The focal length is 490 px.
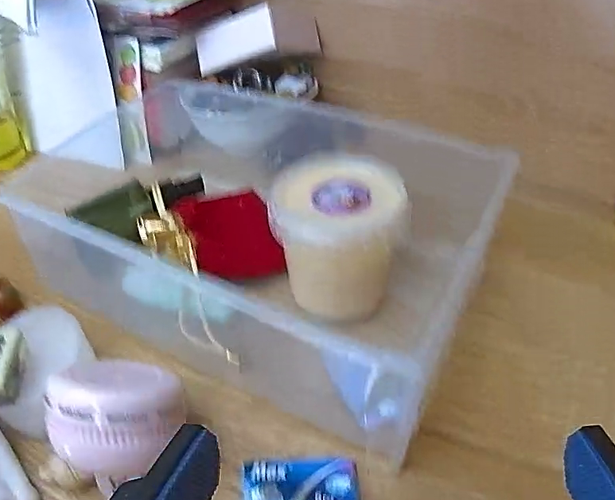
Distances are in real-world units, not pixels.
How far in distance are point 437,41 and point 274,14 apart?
0.410 ft

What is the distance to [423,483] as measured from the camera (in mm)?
191

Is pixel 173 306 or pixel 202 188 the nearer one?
pixel 173 306

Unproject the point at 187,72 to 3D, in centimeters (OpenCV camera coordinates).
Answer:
(-9.9, -14.2, 37.0)

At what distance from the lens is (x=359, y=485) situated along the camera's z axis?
192mm

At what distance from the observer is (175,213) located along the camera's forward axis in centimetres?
28.7

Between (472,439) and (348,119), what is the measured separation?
0.19m

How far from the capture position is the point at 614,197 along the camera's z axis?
345 mm

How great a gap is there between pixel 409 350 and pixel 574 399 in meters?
0.09

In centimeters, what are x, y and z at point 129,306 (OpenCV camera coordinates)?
(-9.0, 2.6, 23.5)

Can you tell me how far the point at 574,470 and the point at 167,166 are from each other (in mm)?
359

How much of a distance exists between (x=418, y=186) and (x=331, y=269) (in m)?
0.10

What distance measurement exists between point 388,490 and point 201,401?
0.10 metres

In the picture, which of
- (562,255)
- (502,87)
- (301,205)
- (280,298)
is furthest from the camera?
(502,87)

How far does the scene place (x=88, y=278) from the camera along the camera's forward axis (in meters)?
0.24

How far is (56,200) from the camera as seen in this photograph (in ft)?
0.94

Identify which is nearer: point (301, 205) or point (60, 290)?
point (301, 205)

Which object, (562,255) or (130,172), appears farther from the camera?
(130,172)

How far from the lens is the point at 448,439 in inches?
8.17

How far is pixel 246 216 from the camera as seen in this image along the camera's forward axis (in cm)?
31.2

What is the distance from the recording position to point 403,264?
11.66 inches

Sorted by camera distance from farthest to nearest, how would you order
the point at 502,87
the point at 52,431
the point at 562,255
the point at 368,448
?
the point at 502,87 > the point at 562,255 > the point at 368,448 > the point at 52,431

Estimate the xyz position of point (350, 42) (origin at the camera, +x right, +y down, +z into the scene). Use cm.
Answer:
(3.0, -17.2, 38.0)
